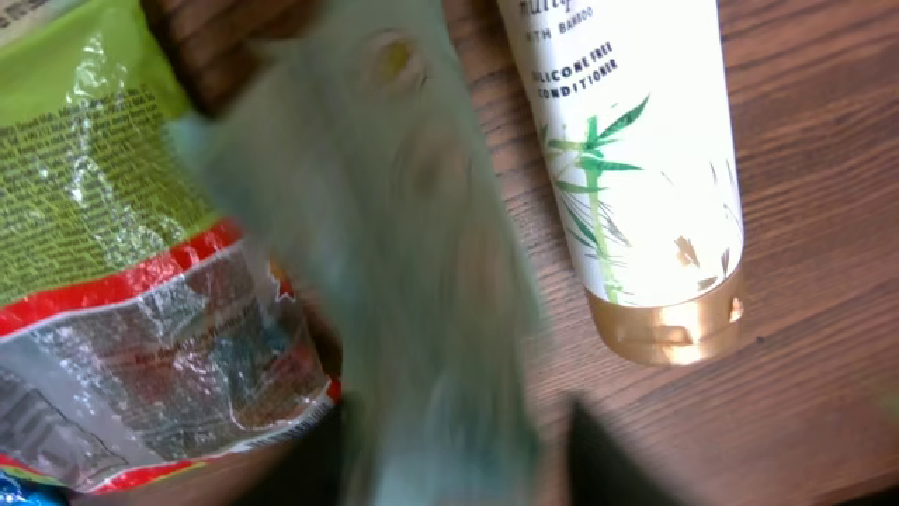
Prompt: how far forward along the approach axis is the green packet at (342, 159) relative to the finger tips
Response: 55 mm or so.

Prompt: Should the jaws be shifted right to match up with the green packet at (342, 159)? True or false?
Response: false

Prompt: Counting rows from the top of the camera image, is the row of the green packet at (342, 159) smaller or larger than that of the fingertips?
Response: The row number is smaller for the green packet at (342, 159).

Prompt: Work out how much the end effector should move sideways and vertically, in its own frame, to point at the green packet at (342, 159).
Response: It's 29 mm to the left and 40 mm up.

